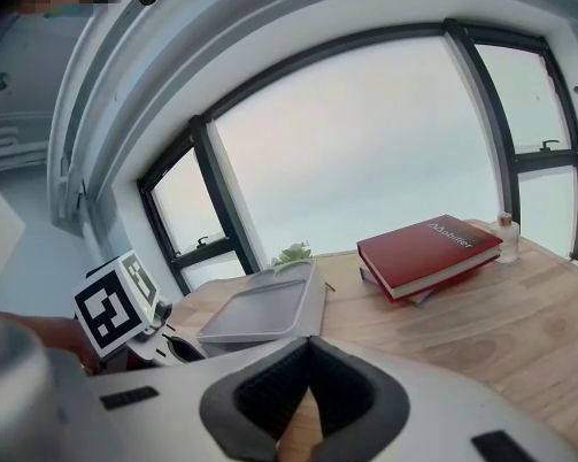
Looking through the camera, the spot at pixel x=152, y=256 is about 138 centimetres away.
In the comparison between the spot at pixel x=177, y=214 and the spot at pixel x=274, y=184, the closer to the camera is the spot at pixel x=274, y=184.
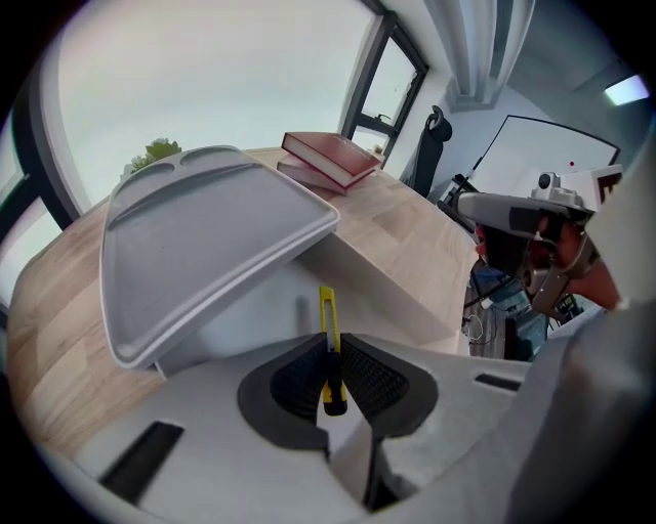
Looking through the camera, the grey moulded lid at x=195, y=241 is about 9 centimetres away.
In the comparison between the white box at x=405, y=291 and the spot at pixel x=232, y=226, the closer to the camera is the spot at pixel x=232, y=226.
